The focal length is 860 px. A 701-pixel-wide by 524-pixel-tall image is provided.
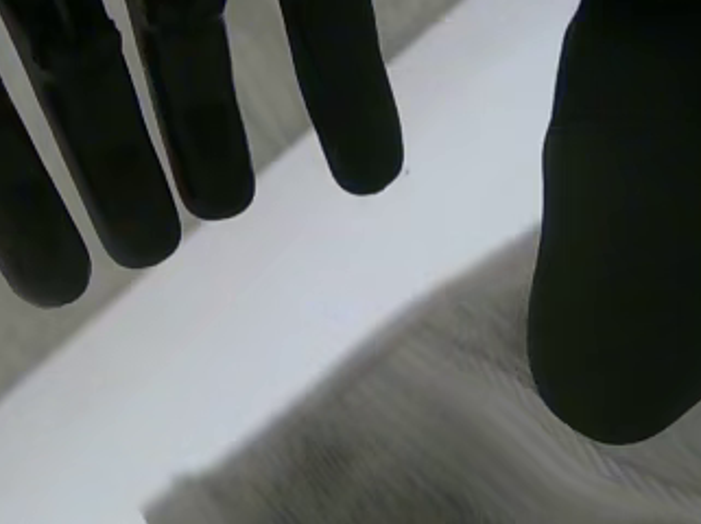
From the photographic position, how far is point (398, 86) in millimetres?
645

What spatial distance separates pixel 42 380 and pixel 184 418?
0.208m

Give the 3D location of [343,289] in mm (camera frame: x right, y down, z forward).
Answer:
(-3, 14, 421)

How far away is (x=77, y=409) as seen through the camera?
494 mm

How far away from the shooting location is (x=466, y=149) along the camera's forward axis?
0.473 meters

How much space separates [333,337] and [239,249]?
185 millimetres

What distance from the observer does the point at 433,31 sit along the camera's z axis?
28.16 inches

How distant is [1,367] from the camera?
0.586 meters

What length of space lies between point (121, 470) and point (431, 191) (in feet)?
0.697

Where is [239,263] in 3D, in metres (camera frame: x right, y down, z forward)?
(-0.069, 0.001, 0.534)

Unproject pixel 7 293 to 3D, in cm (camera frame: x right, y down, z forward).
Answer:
(-23.8, 2.2, 58.5)

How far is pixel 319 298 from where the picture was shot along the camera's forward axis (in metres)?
0.428

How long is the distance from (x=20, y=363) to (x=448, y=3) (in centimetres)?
44.6

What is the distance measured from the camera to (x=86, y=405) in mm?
492

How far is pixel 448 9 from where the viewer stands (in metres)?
0.733

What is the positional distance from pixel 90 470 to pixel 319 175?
0.840ft

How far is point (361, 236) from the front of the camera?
0.461 m

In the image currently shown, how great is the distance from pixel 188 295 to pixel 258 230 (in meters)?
0.065
